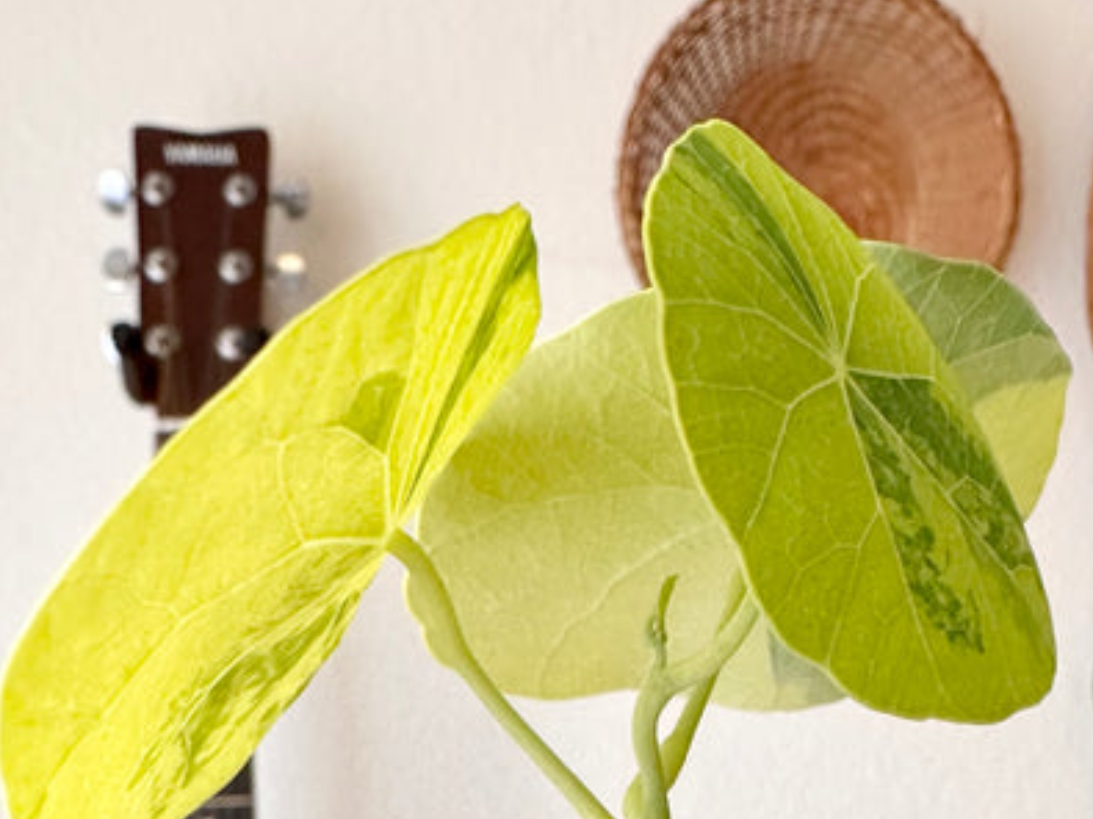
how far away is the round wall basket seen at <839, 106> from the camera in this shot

Roughly 153.5 cm.

